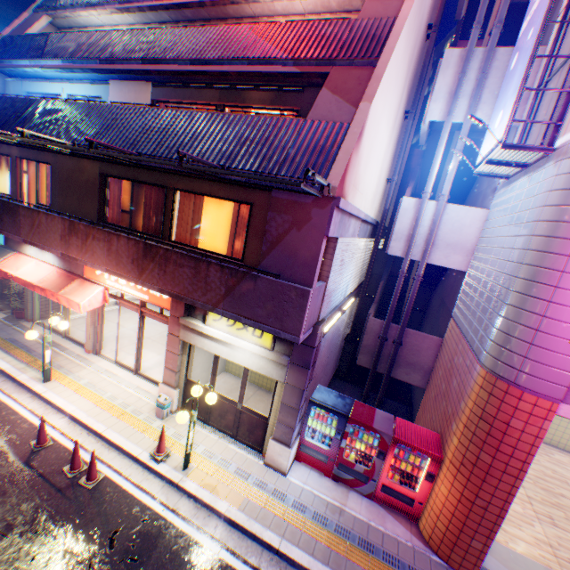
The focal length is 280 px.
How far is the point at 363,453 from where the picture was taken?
769 centimetres

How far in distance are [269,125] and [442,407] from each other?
28.3 feet

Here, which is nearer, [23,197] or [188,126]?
[188,126]

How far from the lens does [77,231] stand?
8305 millimetres

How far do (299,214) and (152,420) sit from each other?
763cm

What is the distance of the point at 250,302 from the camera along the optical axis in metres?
6.37

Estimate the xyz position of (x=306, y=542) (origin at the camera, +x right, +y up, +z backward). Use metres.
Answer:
(0.48, -5.66, -6.25)

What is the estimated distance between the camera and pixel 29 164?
11.6 meters

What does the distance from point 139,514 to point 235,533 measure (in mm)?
2178

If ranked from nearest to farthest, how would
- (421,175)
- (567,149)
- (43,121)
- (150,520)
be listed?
(567,149), (150,520), (43,121), (421,175)

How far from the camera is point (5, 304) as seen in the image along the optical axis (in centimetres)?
1388

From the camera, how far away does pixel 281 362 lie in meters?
7.22

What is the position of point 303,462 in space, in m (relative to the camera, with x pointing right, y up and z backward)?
(0.53, -5.17, -8.30)

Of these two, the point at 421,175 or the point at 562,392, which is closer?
the point at 562,392

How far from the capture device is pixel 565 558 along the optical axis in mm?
7082

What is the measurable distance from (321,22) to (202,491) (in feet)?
41.3

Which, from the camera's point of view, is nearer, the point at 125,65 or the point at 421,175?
the point at 125,65

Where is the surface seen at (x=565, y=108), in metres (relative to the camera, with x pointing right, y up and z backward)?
(5.48, 3.45, -5.56)

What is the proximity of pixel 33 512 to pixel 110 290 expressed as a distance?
11.3m

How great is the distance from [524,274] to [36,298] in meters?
17.0

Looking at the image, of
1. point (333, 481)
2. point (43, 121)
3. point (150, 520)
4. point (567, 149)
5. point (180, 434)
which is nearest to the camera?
point (567, 149)

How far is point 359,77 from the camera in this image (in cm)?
664

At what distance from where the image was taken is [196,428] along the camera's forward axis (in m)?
8.72
